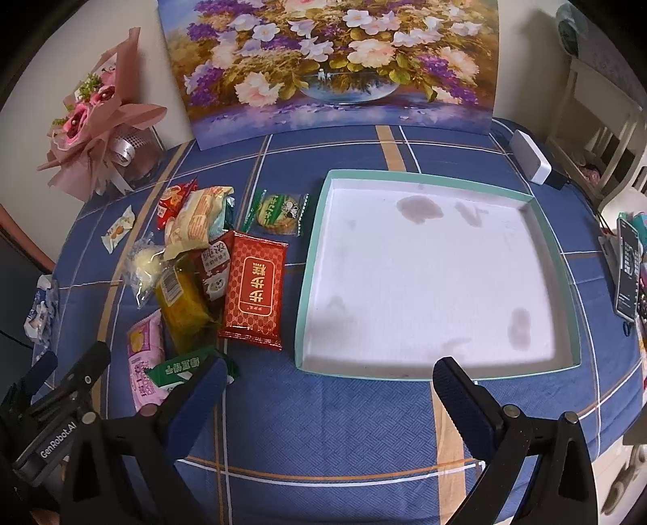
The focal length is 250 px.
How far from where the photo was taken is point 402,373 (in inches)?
7.91

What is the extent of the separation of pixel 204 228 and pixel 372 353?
208 mm

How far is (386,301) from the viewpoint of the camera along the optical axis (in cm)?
23.2

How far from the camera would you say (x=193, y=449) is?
18.2 centimetres

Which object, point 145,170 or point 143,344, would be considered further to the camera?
point 145,170

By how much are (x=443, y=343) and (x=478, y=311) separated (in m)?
0.052

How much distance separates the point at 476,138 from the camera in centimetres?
35.3

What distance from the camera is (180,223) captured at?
0.225 meters

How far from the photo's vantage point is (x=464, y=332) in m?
0.208

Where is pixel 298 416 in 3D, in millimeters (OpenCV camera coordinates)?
(-26, 116, 195)

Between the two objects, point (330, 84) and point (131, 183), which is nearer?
point (330, 84)

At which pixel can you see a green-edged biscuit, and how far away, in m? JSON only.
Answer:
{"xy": [278, 212], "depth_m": 0.273}

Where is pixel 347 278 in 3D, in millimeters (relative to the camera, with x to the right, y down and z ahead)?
(19, -6, 246)

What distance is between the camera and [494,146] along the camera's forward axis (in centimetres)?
34.0

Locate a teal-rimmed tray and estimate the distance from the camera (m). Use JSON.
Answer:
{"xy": [311, 266], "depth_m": 0.229}

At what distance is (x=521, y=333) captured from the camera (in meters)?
0.197

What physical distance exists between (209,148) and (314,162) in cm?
25.4

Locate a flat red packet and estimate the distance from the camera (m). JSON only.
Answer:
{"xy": [255, 291], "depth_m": 0.231}

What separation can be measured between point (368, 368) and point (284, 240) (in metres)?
0.166

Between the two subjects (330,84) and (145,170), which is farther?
(145,170)
